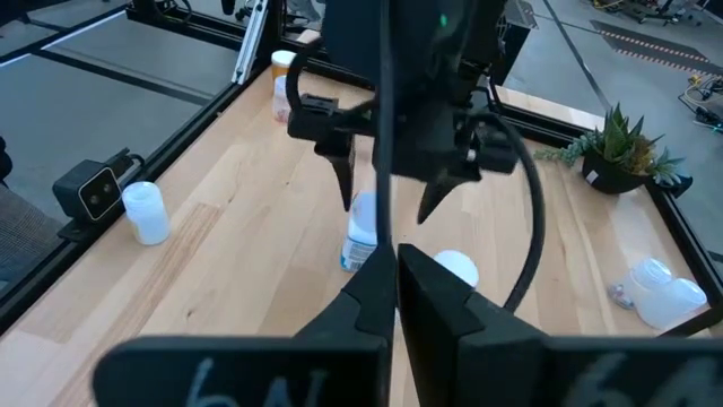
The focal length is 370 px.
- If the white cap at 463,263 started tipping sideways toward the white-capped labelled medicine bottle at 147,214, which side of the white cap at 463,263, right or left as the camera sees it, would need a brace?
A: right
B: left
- B
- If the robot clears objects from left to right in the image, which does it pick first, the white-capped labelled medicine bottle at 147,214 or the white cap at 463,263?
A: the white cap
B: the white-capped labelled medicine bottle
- B
